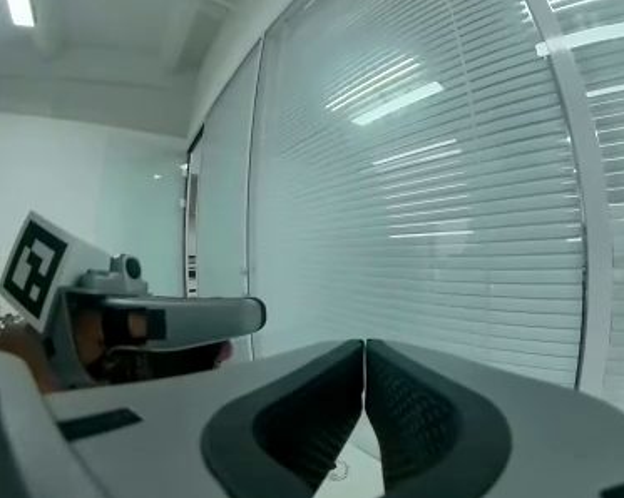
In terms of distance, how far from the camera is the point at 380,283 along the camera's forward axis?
53.1cm

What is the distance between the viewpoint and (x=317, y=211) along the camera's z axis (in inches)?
27.55

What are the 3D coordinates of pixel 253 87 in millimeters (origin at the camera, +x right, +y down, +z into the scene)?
(-311, -755, 1089)

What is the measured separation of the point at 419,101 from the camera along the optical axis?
1.407 feet

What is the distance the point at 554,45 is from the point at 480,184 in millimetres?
253

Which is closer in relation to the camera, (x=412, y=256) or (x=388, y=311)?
(x=412, y=256)

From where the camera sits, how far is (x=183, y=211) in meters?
2.65

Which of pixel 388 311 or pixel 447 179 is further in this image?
pixel 388 311

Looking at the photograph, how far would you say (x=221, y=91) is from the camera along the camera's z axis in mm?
1581

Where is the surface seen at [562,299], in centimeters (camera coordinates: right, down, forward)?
(35.0, 8.5, 24.9)

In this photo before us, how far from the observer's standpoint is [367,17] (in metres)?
0.54

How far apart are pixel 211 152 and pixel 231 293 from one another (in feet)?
3.22

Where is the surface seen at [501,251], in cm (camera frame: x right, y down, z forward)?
(29.2, 1.0, 32.5)

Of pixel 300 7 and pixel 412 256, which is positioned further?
pixel 300 7

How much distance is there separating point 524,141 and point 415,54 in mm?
320

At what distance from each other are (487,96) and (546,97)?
102 millimetres

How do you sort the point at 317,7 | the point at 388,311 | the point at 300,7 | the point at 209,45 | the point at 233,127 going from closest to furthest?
the point at 388,311
the point at 317,7
the point at 300,7
the point at 233,127
the point at 209,45

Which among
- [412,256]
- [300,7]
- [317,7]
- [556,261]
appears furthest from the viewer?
[300,7]

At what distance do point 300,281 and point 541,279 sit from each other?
62.1 cm

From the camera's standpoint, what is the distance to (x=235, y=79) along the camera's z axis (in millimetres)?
1385

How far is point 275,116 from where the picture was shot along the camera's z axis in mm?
910

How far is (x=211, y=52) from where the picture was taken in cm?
216.2

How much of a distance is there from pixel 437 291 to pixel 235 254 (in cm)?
94.1
